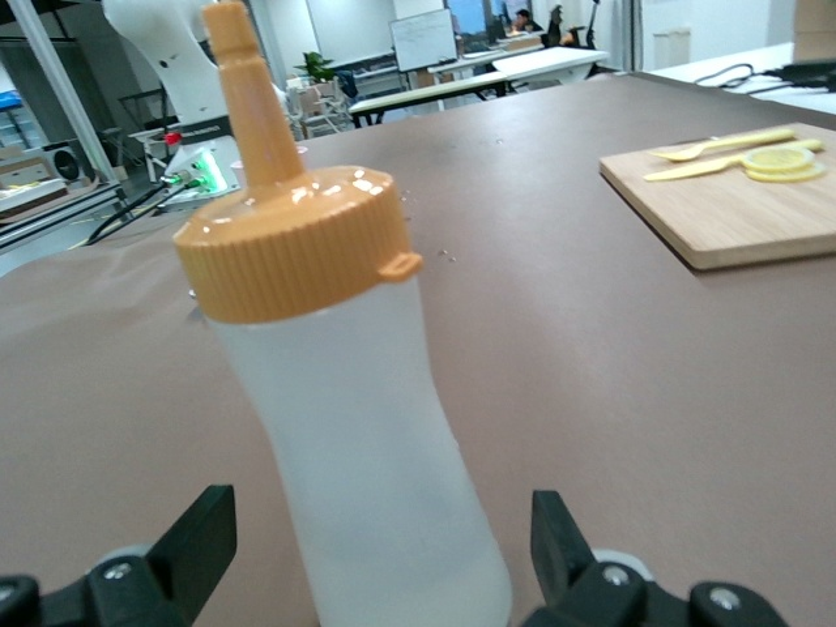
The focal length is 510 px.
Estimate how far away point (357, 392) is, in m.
0.105
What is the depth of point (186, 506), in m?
0.264
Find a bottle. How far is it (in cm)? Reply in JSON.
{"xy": [301, 261], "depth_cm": 9.3}
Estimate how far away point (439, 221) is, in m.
0.598
